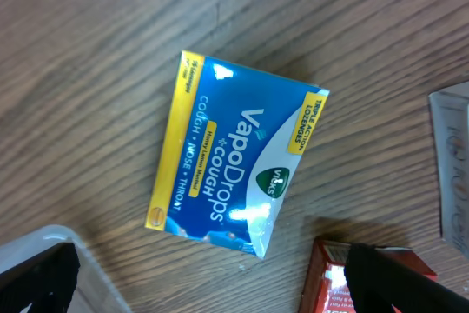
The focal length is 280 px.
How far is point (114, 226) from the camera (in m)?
0.218
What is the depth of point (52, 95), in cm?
18.9
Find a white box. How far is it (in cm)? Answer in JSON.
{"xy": [459, 101], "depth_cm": 14.7}
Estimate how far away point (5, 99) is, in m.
0.193
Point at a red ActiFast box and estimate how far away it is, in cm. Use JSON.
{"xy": [326, 296], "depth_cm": 18.5}
